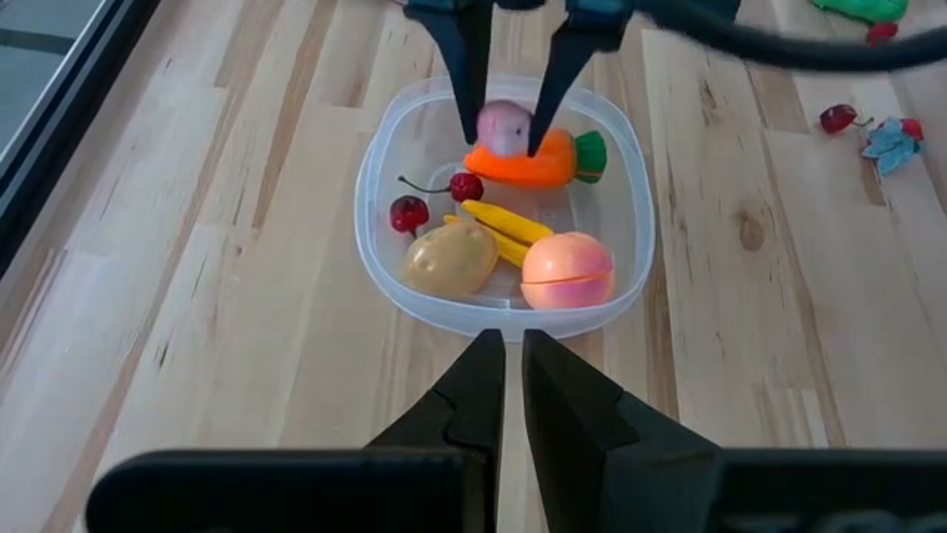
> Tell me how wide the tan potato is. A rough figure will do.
Around 2 inches
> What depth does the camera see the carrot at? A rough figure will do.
Around 12 inches
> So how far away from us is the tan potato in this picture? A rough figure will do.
Around 11 inches
